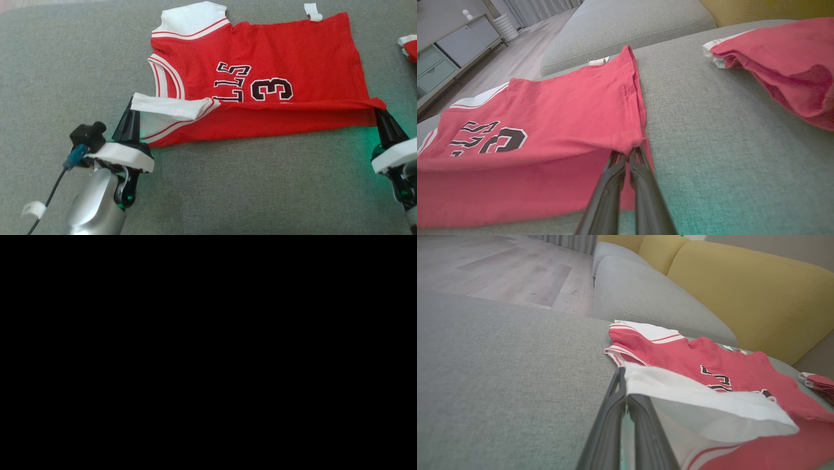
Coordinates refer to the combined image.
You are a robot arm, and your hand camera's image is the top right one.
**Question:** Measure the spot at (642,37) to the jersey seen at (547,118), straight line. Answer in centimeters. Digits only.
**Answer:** 34.7

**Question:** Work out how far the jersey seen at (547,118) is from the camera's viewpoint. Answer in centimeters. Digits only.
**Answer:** 20.3

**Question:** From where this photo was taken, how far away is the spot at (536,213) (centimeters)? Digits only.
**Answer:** 13.2

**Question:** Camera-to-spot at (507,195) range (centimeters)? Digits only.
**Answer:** 14.6

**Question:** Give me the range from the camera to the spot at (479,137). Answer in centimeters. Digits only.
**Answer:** 22.1

